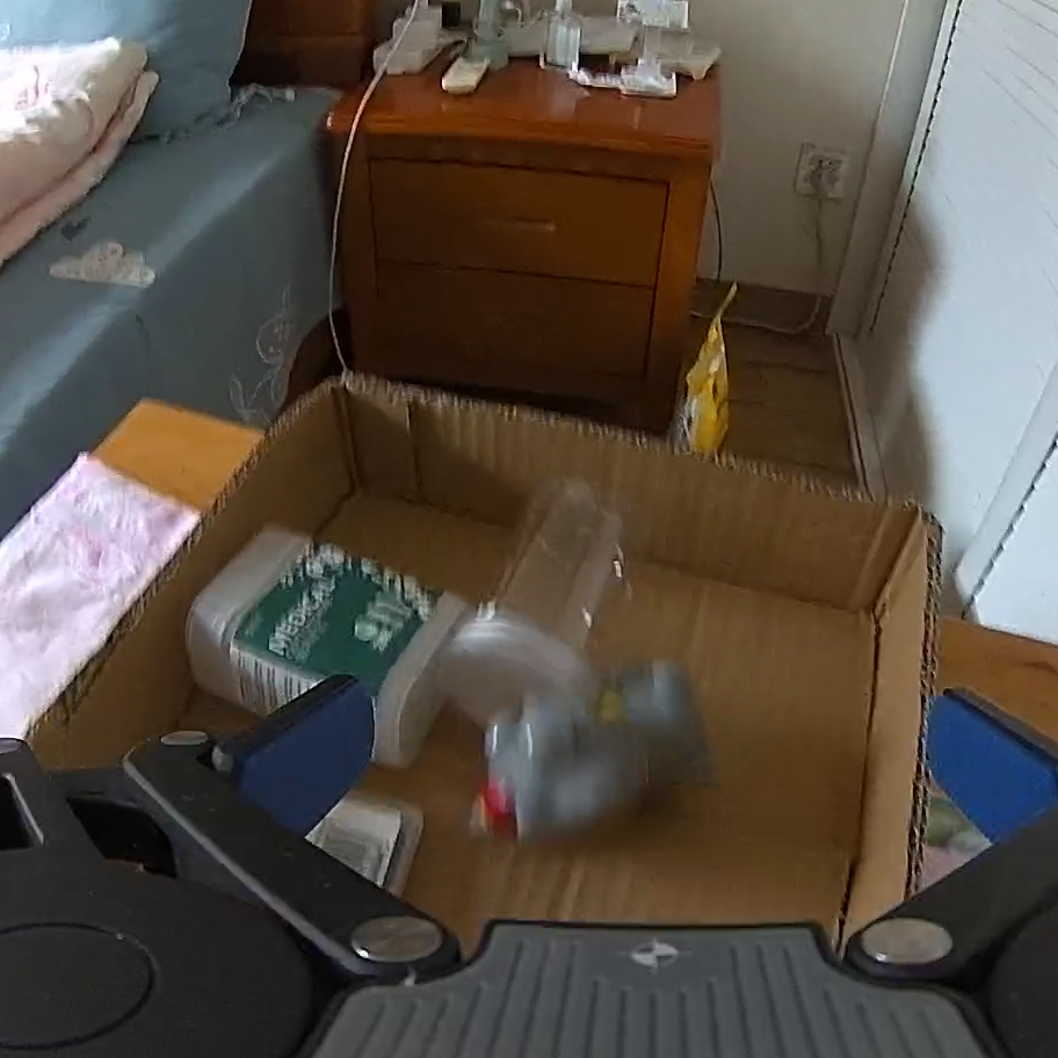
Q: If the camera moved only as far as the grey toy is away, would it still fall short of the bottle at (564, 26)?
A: Yes.
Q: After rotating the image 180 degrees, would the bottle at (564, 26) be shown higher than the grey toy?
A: No.
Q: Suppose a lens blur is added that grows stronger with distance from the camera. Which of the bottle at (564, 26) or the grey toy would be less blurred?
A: The grey toy.
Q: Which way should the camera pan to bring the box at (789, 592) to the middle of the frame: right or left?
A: Right.
